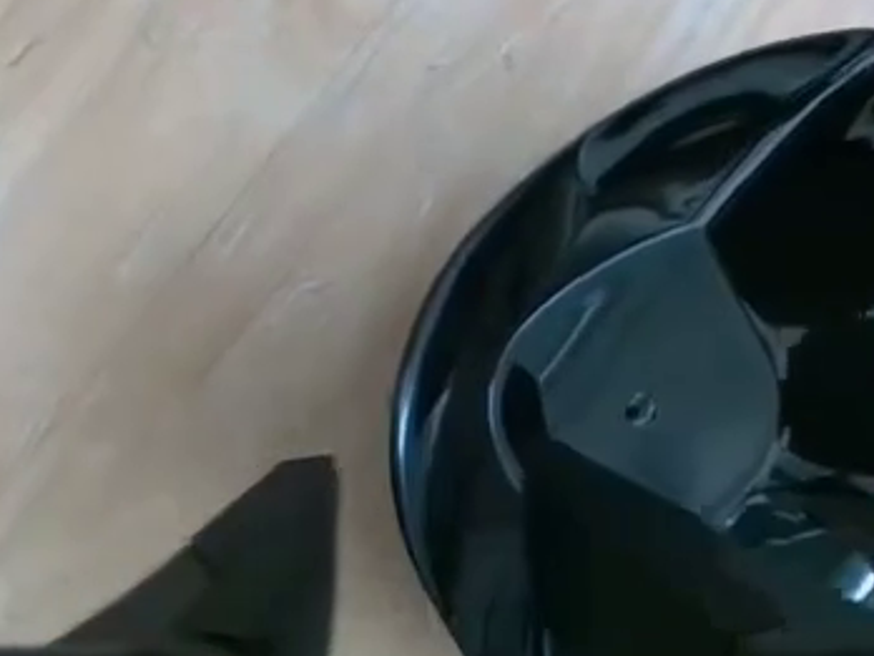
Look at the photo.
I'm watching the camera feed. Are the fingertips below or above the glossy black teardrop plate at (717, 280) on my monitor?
below

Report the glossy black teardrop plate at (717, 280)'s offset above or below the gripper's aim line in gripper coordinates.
up 24 mm

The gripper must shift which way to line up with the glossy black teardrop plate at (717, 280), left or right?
right

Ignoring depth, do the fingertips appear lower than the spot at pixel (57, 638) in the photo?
no

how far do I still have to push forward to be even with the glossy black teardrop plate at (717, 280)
7 mm

